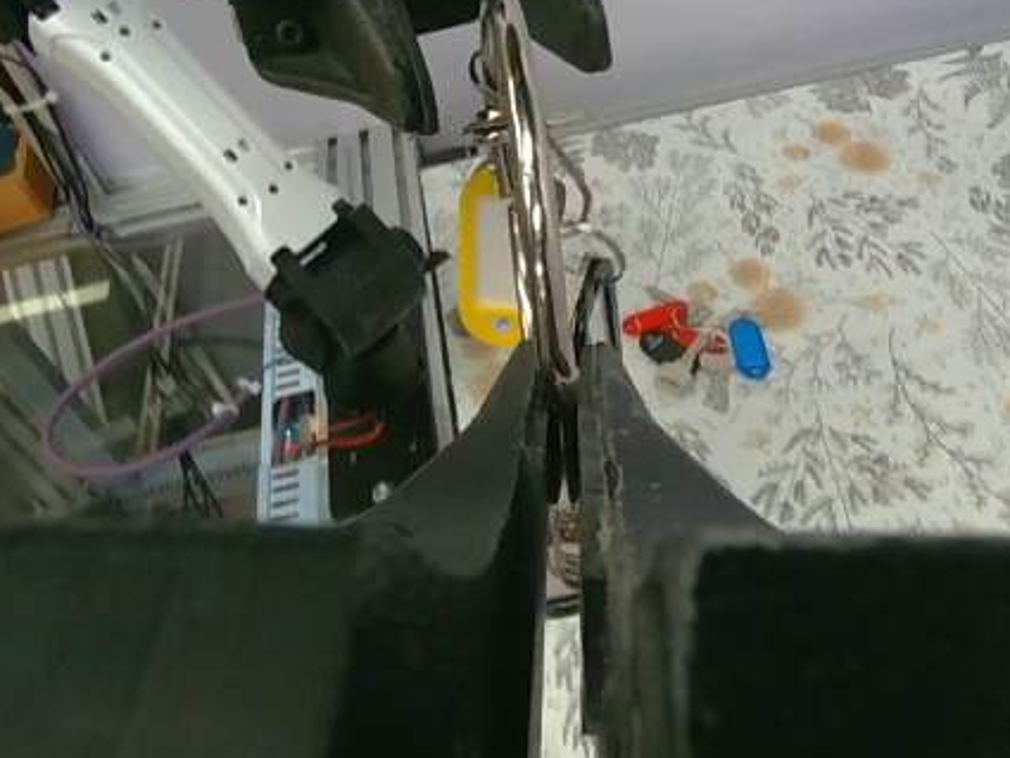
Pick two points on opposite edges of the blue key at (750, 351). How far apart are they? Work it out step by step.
Physical size ≈ 4.4 cm
Edges: (741, 319), (758, 379)
Apparent size = √((758 - 741)² + (379 - 319)²) = 62 px
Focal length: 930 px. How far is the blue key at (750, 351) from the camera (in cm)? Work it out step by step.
Distance = focal length · physical size / apparent size = 930 · 4.4 / 62 = 66.0 cm
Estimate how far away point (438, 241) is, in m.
0.747
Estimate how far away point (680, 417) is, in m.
0.602
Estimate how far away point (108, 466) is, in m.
0.614
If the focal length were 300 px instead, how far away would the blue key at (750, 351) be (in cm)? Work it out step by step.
Distance = focal length · physical size / apparent size = 300 · 4.4 / 62 = 21.3 cm
